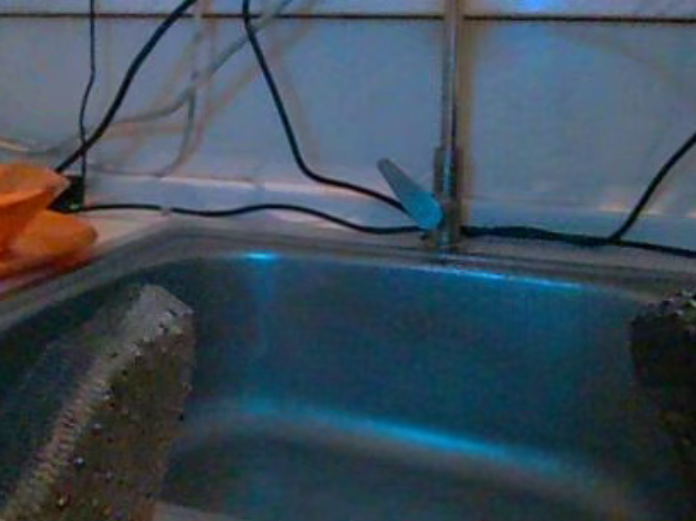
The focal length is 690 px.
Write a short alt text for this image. Gripper over a metal sink
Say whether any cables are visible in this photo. Yes, several cables.
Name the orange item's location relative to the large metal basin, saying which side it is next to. Next to its left side
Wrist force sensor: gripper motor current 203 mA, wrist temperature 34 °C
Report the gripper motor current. 203 mA
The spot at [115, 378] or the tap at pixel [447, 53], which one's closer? The spot at [115, 378].
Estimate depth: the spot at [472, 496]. About 21.5 inches.
